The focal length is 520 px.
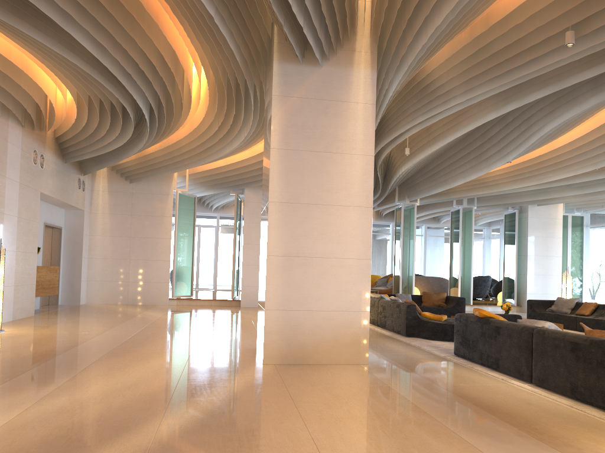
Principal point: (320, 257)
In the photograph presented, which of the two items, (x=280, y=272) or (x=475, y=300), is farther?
(x=475, y=300)

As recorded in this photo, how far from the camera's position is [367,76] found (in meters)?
6.31

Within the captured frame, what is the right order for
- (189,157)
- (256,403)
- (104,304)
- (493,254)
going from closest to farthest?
(256,403)
(189,157)
(104,304)
(493,254)

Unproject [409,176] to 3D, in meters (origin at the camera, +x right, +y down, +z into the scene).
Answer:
(2.54, -2.31, 14.96)

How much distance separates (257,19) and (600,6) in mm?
3513

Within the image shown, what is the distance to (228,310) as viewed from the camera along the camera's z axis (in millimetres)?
14001

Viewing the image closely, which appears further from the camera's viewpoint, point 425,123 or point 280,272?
point 425,123

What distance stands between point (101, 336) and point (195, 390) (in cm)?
403

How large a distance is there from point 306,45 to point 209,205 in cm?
1556

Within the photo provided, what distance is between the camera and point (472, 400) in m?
4.56

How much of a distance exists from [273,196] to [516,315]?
3679 millimetres

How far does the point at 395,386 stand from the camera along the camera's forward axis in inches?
199

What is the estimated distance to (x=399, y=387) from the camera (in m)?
4.98

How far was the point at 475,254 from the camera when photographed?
25.0 meters

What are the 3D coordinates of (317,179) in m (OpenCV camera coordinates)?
(-0.04, -0.91, 6.17)

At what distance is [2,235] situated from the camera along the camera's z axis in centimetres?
923

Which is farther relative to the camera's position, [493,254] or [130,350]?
[493,254]

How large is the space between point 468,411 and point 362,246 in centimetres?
256

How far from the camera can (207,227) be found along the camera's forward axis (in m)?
22.8

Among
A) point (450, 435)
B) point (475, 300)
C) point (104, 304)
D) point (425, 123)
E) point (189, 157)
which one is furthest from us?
point (475, 300)

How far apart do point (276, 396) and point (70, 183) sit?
35.6 ft

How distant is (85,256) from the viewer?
14774mm

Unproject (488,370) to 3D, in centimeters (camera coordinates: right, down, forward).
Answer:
(192, 130, 601)
